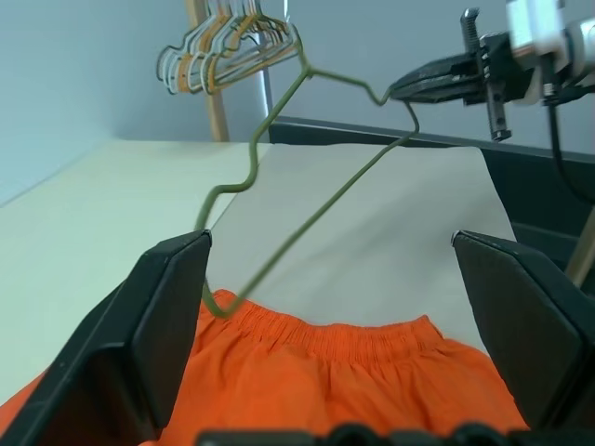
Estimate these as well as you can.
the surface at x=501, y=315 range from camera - 82 mm
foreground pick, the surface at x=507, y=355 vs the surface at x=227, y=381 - The surface at x=507, y=355
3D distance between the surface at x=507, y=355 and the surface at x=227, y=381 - 254 mm
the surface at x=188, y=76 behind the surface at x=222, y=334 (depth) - 355 mm
